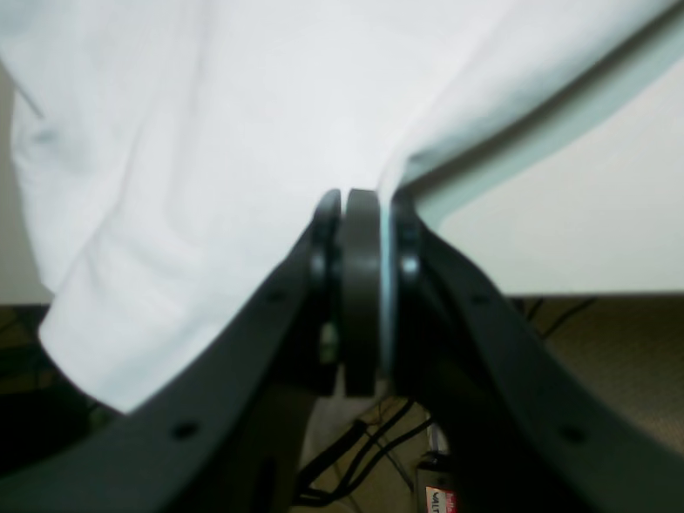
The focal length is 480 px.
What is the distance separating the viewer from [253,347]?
73mm

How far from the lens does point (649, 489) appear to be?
0.047 meters

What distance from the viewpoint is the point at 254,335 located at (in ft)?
0.247

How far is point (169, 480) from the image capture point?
51 millimetres

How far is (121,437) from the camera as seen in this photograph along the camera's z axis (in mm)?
58

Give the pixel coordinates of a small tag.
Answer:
(439, 511)

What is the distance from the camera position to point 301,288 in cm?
8.5

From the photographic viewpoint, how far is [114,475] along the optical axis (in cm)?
5.2

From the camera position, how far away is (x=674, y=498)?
0.046 m

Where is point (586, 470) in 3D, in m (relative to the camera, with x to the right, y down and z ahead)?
(0.026, 0.023, 0.049)

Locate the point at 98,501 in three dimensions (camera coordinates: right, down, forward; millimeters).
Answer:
(-24, 24, 49)
